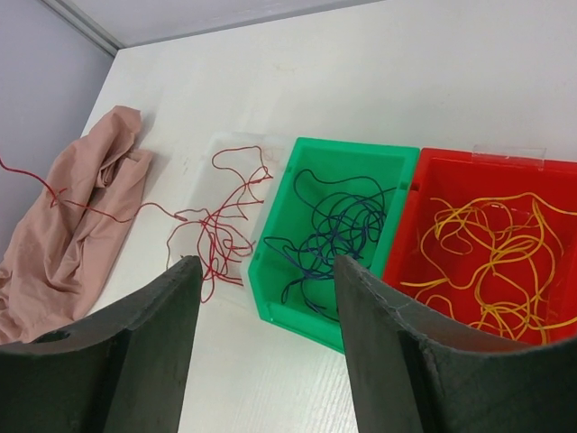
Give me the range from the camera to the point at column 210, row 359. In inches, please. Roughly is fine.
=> approx. 17 inches
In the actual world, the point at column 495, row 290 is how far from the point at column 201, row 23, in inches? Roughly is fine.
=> approx. 24 inches
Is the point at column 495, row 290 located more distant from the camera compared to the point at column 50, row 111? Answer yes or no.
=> no
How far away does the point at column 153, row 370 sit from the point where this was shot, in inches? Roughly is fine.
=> approx. 3 inches
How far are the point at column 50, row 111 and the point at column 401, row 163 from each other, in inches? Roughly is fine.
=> approx. 28 inches
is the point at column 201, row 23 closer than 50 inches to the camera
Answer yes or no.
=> yes
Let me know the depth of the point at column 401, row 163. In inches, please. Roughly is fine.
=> approx. 13 inches
